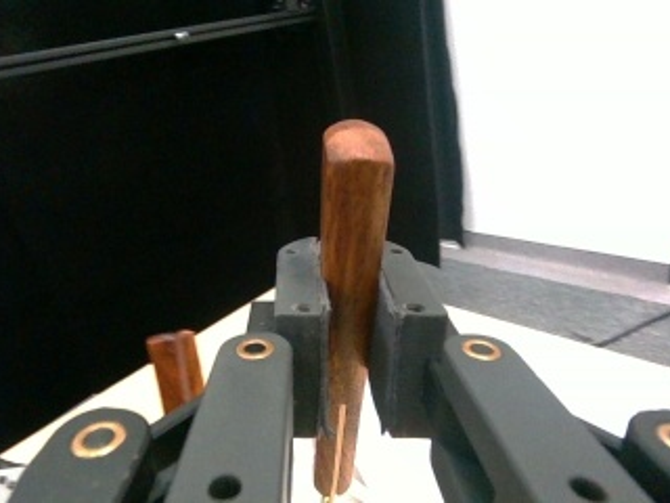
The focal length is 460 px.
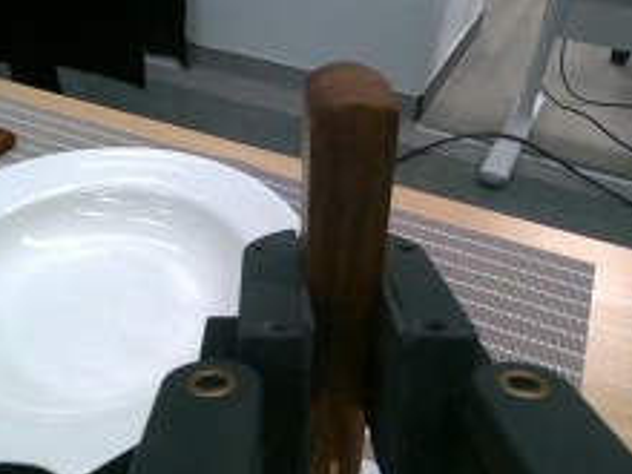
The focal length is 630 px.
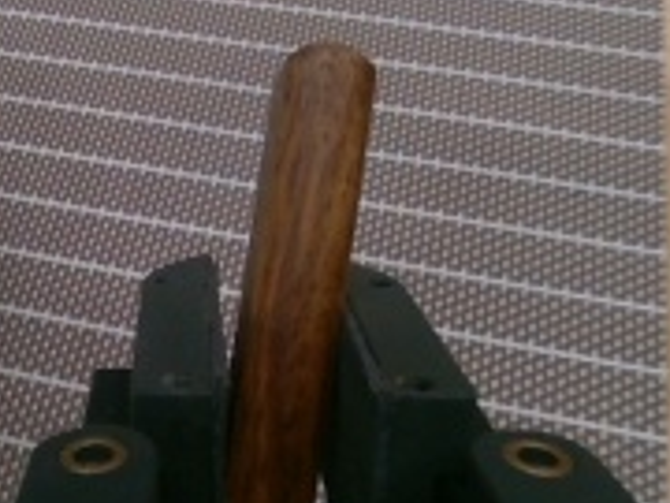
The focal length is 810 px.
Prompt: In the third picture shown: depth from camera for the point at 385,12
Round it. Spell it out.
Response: twenty centimetres

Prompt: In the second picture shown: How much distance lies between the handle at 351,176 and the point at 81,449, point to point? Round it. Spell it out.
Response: eighteen centimetres

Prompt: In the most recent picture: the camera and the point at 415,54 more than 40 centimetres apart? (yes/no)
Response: no

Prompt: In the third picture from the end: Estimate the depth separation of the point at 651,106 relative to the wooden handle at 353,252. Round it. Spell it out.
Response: one hundred thirty-eight centimetres

